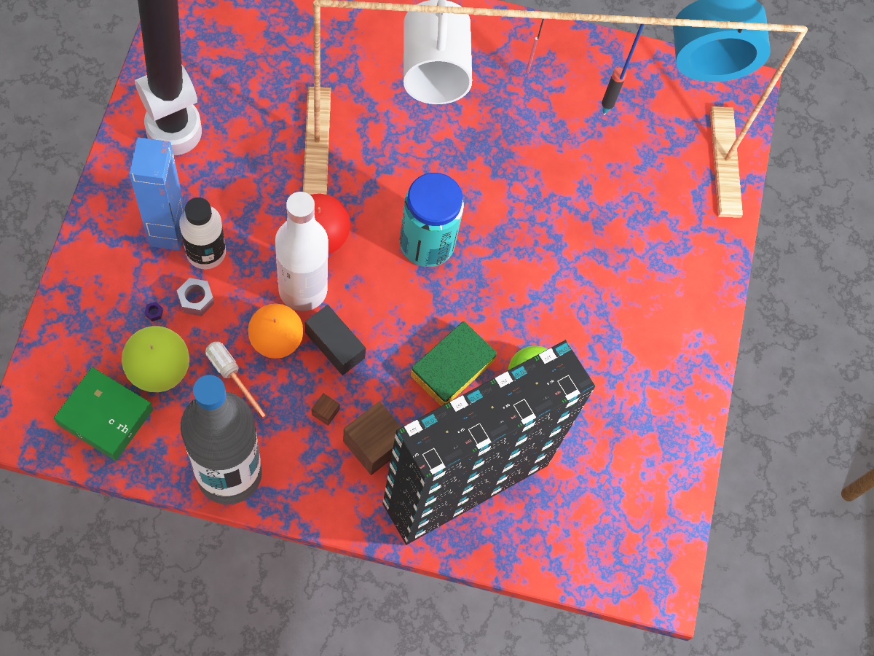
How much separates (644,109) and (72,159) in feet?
4.32

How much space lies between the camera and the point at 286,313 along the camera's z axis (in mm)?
1555

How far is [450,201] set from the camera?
1.54m

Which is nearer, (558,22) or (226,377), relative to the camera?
(226,377)

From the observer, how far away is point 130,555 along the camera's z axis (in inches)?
92.34

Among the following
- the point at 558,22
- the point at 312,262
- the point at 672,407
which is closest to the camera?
the point at 312,262

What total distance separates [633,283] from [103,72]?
4.797 ft

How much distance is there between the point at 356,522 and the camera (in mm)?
1528

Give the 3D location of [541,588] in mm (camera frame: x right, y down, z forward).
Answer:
(120, 299, 1517)

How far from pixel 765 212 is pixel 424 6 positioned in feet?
4.79

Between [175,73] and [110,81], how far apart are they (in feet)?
4.10

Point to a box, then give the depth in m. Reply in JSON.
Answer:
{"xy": [103, 413], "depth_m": 1.520}

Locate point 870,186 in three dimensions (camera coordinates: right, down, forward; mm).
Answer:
(904, -295, 2749)

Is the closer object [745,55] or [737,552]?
[745,55]

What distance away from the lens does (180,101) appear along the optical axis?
1.59 metres

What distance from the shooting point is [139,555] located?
2.35 meters

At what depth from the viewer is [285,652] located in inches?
90.80

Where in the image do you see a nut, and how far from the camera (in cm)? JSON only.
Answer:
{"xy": [151, 307], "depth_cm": 159.7}

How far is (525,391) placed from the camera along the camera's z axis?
1.29 m
